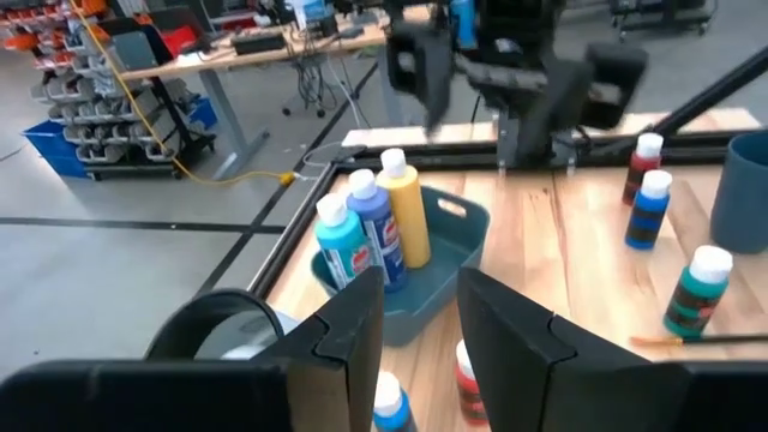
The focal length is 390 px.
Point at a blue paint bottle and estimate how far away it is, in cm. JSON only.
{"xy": [369, 204], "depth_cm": 42.6}
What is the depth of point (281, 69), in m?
4.519
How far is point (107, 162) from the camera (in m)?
2.879
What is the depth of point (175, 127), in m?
2.807
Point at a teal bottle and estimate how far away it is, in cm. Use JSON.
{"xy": [702, 283], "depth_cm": 34.8}
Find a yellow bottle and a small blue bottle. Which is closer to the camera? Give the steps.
Yellow bottle: at (399, 175), depth ≈ 45.5 cm
Small blue bottle: at (393, 401), depth ≈ 29.9 cm
Depths: 29.9 < 45.5
Closer to the camera: small blue bottle
